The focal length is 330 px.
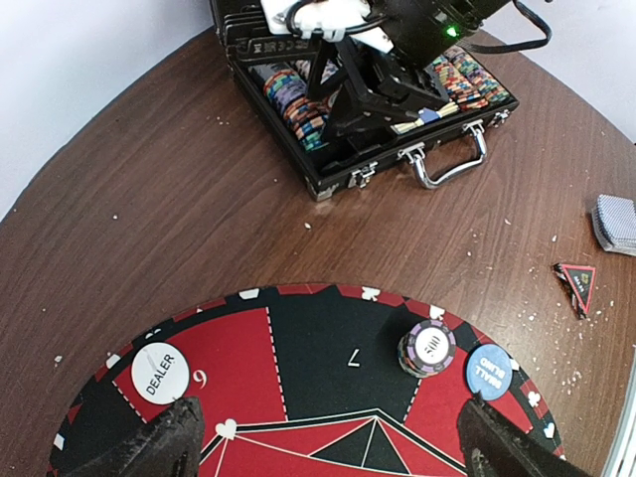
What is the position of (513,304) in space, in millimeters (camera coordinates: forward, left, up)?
(281, -175, -53)

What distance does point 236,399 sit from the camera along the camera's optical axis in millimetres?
223

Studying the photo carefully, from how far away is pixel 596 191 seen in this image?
36.1 cm

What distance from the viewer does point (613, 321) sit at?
11.39 inches

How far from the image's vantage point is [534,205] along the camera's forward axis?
329mm

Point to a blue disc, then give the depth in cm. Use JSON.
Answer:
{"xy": [489, 371], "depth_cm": 24.8}

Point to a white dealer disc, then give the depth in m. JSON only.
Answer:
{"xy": [160, 371], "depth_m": 0.219}

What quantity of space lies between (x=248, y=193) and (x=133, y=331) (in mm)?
154

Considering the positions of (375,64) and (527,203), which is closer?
(375,64)

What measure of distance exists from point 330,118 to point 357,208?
0.288ft

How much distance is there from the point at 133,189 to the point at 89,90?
0.150 metres

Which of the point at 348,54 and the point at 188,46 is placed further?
the point at 188,46

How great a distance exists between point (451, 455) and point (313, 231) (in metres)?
0.222

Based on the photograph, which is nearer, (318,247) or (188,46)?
(318,247)

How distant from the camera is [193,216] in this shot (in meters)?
0.274

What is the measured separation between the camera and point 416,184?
1.033 feet

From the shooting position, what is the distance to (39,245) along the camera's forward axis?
9.55 inches

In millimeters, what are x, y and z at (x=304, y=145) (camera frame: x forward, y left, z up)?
(277, 20, 88)

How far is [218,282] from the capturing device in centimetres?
25.6
